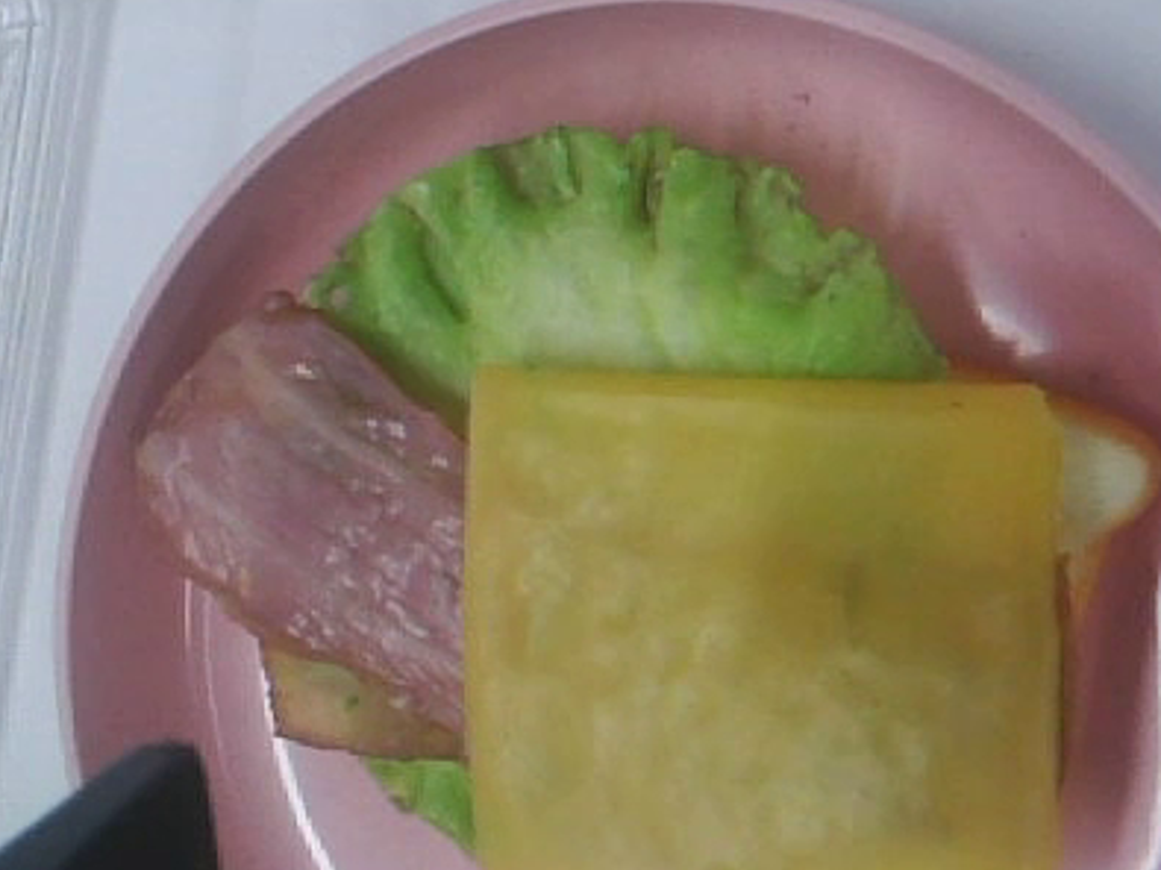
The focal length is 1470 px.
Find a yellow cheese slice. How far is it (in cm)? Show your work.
Pixel: (762, 621)
Edge pixels: (468, 661), (1056, 677)
Apparent size = √((1056 − 468)² + (677 − 661)²) = 588 px
True size ≈ 8.6 cm
Distance = focal length × true size / apparent size = 1470 × 8.6 / 588 = 21.5 cm
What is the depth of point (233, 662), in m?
0.263
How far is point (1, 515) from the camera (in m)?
0.292
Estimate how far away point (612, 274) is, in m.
0.218
